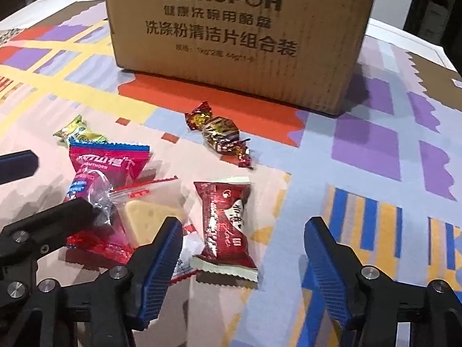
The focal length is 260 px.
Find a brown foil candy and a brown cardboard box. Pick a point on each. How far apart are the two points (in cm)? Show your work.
Brown foil candy: at (221, 133), depth ≈ 17.8 cm
Brown cardboard box: at (255, 5), depth ≈ 16.6 cm
Offset across the image ≈ 9.5 cm
Depth offset = 17.8 − 16.6 = 1.2 cm
Straight-line distance = √(offset across the image² + depth offset²) = √(9.5² + 1.2²) = 9.6 cm
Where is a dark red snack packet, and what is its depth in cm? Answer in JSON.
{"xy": [225, 254], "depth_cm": 12.2}
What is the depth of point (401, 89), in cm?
27.0
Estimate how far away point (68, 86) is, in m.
0.24
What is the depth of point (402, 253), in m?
0.14
